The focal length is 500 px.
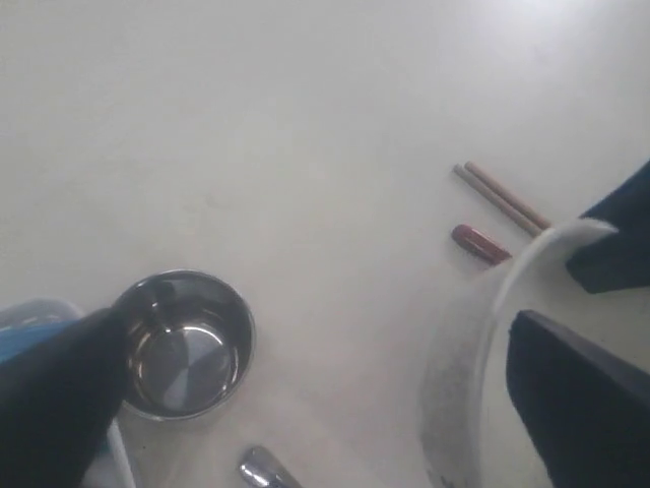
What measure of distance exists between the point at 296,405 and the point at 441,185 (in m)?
0.20

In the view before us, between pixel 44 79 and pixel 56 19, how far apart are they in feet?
0.19

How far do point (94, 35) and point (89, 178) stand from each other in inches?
5.01

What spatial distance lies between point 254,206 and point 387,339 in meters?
0.13

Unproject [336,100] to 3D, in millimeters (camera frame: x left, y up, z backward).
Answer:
(-11, 98, -406)

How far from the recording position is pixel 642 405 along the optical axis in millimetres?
75

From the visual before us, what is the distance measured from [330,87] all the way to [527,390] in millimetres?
341

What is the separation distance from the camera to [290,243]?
0.34 meters

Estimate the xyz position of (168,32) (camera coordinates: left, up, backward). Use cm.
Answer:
(12.4, 15.2, -40.4)

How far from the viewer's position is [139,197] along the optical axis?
337 mm

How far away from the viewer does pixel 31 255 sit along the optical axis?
307 mm

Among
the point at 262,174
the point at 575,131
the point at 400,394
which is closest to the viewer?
the point at 400,394

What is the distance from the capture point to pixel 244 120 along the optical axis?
38.0cm

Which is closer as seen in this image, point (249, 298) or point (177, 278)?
point (177, 278)

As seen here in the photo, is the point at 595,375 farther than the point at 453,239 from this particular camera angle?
No

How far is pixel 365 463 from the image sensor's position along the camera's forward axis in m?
0.29

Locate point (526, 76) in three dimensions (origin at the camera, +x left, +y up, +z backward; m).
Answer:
(-0.184, 0.131, -0.457)

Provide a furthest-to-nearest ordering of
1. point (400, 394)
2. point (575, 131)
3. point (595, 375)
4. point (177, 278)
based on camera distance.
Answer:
point (575, 131), point (400, 394), point (177, 278), point (595, 375)

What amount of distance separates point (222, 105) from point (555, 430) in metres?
0.34

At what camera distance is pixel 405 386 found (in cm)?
31.3

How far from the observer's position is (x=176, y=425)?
0.28 m

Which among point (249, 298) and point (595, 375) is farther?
point (249, 298)

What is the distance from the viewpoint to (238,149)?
368 mm
